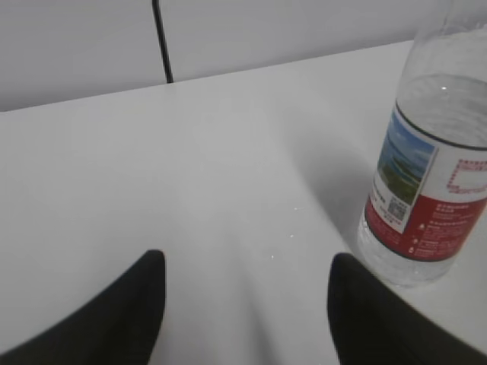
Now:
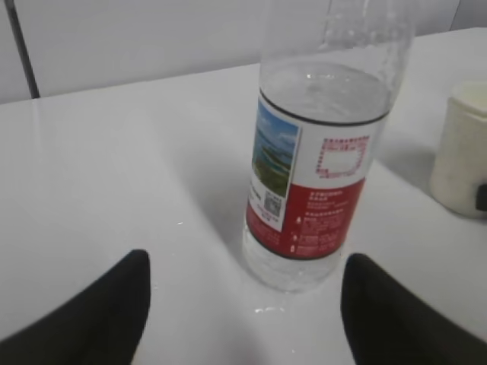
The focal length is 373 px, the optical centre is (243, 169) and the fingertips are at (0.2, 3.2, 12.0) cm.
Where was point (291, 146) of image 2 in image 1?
[424, 162]
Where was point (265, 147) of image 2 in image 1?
[396, 158]
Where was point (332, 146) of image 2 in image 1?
[467, 166]
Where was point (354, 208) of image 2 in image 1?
[476, 221]
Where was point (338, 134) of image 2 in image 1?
[474, 156]
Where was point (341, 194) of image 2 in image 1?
[467, 208]
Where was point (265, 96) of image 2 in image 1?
[402, 113]
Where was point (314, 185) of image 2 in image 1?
[442, 198]
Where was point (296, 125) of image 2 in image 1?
[432, 144]
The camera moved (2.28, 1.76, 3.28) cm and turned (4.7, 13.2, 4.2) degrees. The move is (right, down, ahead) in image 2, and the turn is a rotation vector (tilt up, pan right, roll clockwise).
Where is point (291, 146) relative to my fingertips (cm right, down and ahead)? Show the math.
In image 1: (424, 162)
Lens distortion: small
Corrected for the turn = (424, 162) rotated by (-4.7, -13.2, -4.2) degrees = (327, 183)
Parallax in y = 183 - 146 = 37 px
Pixels from centre = 183 - 169 = 14 px
Depth = (focal length * move down - pixels from centre * move ahead) / parallax = (373 * 1.76 - 14 * 3.28) / 37 = (656.48 - 45.92) / 37 = 610.56 / 37 = 16.5 cm
Right of the camera = (x - centre x) * depth / focal length = (291 - 243) * 16.5 / 373 = 2.1 cm
Down from the camera = (y - centre y) * depth / focal length = (146 - 169) * 16.5 / 373 = -1.0 cm
From the fingertips = (right, down, depth) - fingertips = (2.1, -1.0, 16.5) - (0.2, 3.2, 12.0) = (1.9, -4.2, 4.5) cm
Would the fingertips close on that exact spot? no
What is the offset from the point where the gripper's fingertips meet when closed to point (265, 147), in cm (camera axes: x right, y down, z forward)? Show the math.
In image 1: (396, 158)
Lens distortion: small
Corrected for the turn = (396, 158) rotated by (-4.7, -13.2, -4.2) degrees = (303, 181)
Parallax in x = 303 - 265 = 38 px
Pixels from centre = 303 - 243 = 60 px
Depth = (focal length * move right - pixels from centre * move ahead) / parallax = (373 * 2.28 - 60 * 3.28) / 38 = (850.44 - 196.8) / 38 = 653.64 / 38 = 17.2 cm
Right of the camera = (x - centre x) * depth / focal length = (265 - 243) * 17.2 / 373 = 1.0 cm
Down from the camera = (y - centre y) * depth / focal length = (147 - 169) * 17.2 / 373 = -1.0 cm
From the fingertips = (right, down, depth) - fingertips = (1.0, -1.0, 17.2) - (0.2, 3.2, 12.0) = (0.8, -4.2, 5.2) cm
Would the fingertips close on that exact spot? no
